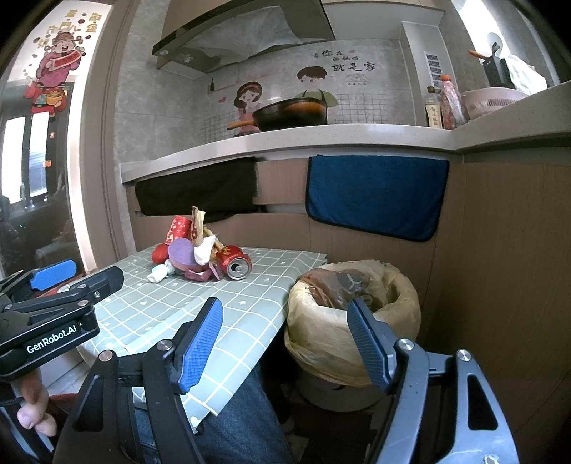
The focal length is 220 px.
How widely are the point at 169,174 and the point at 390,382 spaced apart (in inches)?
37.23

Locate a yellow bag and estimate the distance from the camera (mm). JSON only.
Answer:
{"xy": [324, 339], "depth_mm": 304}

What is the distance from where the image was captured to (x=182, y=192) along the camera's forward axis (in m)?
0.740

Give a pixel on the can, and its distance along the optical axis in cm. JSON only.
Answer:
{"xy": [235, 263], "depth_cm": 47.5}

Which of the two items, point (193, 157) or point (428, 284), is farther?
point (193, 157)

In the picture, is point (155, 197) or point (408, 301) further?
point (155, 197)

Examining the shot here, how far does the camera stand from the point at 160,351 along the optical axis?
69mm

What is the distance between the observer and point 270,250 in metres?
0.663

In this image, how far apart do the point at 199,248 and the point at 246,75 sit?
1197mm

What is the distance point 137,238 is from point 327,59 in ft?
4.579

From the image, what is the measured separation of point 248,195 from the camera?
0.645 m

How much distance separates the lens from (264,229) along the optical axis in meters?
0.675

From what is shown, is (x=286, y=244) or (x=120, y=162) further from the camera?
(x=120, y=162)

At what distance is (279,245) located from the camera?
2.202ft

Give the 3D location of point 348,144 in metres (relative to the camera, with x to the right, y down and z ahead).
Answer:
(0.160, -0.244, 0.494)

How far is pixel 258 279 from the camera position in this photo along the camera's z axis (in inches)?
19.15

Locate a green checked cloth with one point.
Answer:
(200,303)

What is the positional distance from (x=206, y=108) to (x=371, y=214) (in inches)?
51.30

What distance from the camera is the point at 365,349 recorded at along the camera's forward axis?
0.278 feet

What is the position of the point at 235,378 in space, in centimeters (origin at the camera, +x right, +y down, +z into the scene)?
(-6.2, 17.0, 23.2)
